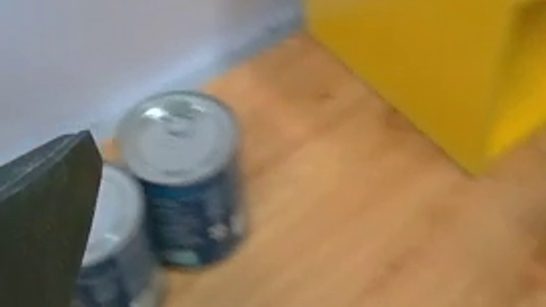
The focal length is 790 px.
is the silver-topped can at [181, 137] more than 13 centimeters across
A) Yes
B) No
B

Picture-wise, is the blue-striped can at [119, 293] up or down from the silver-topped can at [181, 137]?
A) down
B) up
A

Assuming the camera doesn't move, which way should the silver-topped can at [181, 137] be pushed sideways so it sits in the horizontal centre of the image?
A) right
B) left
A

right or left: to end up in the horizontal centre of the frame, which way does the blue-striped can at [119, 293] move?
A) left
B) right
B

